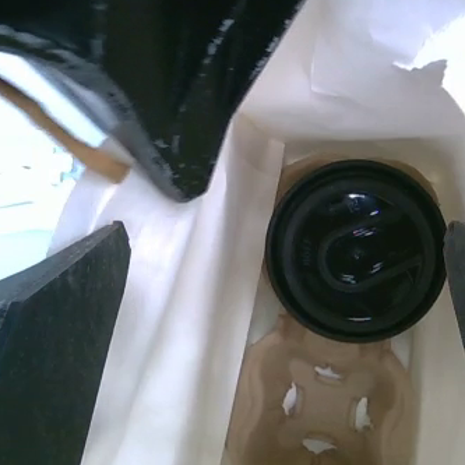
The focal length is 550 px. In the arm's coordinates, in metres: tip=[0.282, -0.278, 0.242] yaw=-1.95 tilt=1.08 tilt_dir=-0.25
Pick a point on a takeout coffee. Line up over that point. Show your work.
Takeout coffee: at (356, 250)
Where the gripper would land: (340, 253)
Error right in the image ~ 0.008 m
Error up in the image ~ 0.002 m
Image right, in the arm's axes = (cos(yaw), sin(yaw)) = (cos(-1.95), sin(-1.95)) = (-0.370, -0.929)
Image up, in the arm's axes = (-sin(yaw), cos(yaw)) = (0.929, -0.370)
Move = error right * image right + error up * image up = 0.008 * (-0.370, -0.929) + 0.002 * (0.929, -0.370) = (-0.001, -0.008) m
Goal = tip + move = (0.282, -0.278) + (-0.001, -0.008) = (0.281, -0.286) m
Length of the move = sqrt((-0.001)**2 + (-0.008)**2) = 0.008 m
Lined up to begin with (within 0.02 m)? 0.008 < 0.02, so yes
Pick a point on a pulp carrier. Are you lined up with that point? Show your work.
Pulp carrier: at (321, 433)
Where the gripper would land: (340, 253)
Error right in the image ~ -0.027 m
Error up in the image ~ -0.107 m
Image right, in the arm's axes = (cos(yaw), sin(yaw)) = (cos(-1.95), sin(-1.95)) = (-0.370, -0.929)
Image up, in the arm's axes = (-sin(yaw), cos(yaw)) = (0.929, -0.370)
Move = error right * image right + error up * image up = -0.027 * (-0.370, -0.929) + (-0.107) * (0.929, -0.370) = (-0.089, 0.065) m
Goal = tip + move = (0.282, -0.278) + (-0.089, 0.065) = (0.193, -0.213) m
Length of the move = sqrt((-0.089)**2 + 0.065**2) = 0.110 m
Lined up (within 0.02 m)? 0.110 >= 0.02, so no
